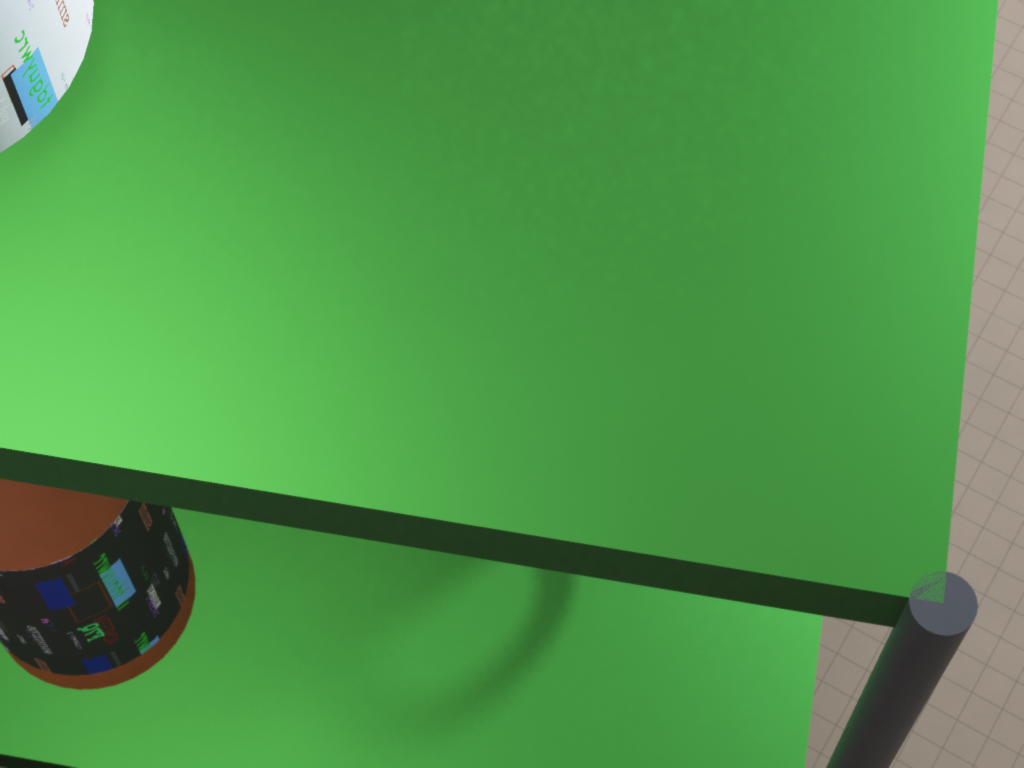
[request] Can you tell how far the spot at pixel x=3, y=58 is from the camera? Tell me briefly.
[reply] That's 41.8 centimeters.
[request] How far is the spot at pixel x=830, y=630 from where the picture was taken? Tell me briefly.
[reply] Around 68.9 centimeters.
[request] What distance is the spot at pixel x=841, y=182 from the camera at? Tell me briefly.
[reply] It's 44.1 centimeters away.
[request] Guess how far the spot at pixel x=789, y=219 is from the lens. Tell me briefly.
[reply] 43.7 centimeters or so.
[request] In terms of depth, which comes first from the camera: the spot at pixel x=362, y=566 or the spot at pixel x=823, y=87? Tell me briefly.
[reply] The spot at pixel x=823, y=87 is closest.
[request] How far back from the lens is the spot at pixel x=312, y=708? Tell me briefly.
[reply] Maybe 65.9 centimeters.
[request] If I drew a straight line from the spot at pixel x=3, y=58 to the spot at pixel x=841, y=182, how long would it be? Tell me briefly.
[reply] Around 18.0 centimeters.
